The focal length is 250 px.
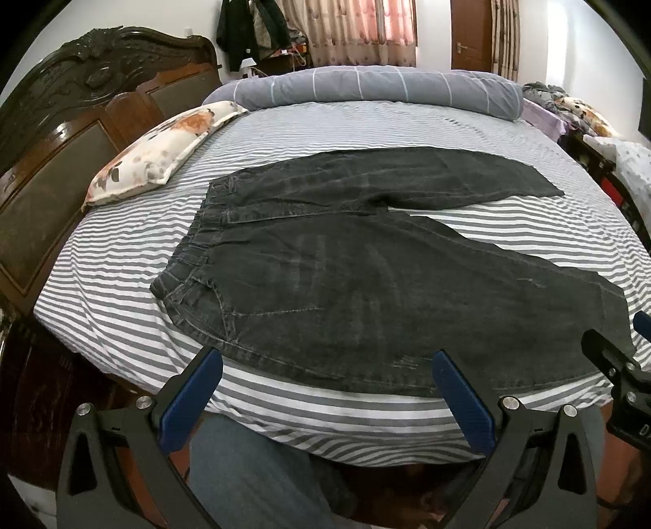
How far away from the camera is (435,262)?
0.299m

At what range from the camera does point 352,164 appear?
449mm

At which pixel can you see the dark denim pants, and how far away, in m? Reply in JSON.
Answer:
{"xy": [366, 277], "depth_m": 0.292}

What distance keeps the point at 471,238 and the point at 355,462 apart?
1.230 feet

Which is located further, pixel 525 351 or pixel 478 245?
pixel 478 245

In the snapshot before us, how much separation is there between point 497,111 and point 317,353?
4.133 ft

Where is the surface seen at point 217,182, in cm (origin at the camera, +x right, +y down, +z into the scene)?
(-22.1, -18.6, 44.5)

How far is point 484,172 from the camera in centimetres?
42.3

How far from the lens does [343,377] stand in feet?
0.774

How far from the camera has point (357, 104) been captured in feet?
2.597

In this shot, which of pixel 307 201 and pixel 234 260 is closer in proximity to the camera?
pixel 234 260

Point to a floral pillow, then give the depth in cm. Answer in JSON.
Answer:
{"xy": [163, 151], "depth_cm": 49.2}

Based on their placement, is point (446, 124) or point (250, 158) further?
point (446, 124)

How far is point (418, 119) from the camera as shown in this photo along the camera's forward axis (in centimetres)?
66.8

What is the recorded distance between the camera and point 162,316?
0.280m

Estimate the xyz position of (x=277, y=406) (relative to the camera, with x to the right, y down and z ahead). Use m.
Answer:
(-0.051, 0.136, 0.230)

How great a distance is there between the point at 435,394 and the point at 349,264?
181 mm

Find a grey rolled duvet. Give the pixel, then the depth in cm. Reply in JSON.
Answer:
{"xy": [366, 90], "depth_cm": 82.4}

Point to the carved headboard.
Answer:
[59,119]

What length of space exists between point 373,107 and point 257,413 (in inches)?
37.73

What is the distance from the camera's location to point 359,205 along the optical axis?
356 millimetres

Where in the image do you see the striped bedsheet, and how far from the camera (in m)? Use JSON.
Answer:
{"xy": [122, 261], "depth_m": 0.363}
